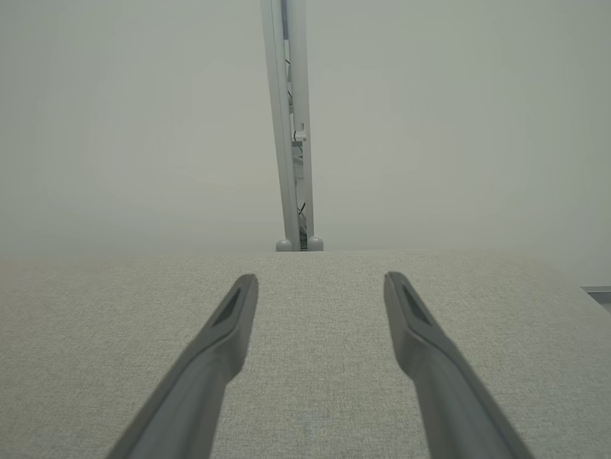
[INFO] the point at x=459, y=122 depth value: 63.5 cm
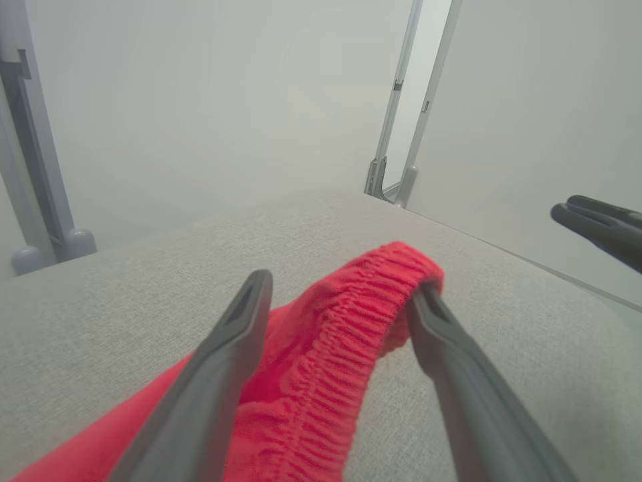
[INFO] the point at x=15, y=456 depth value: 15.3 cm
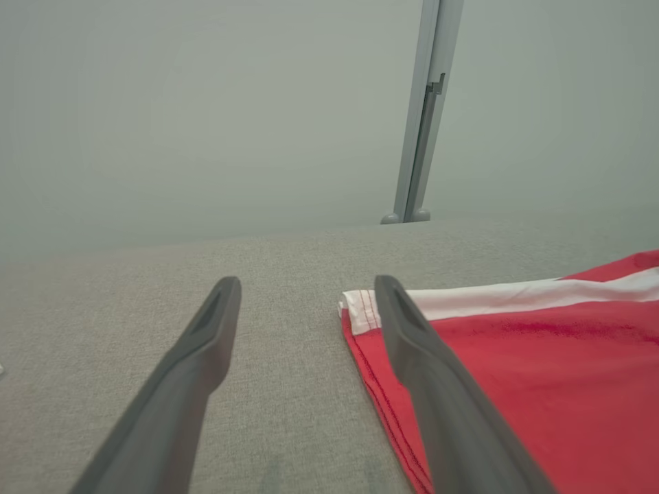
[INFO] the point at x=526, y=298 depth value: 23.7 cm
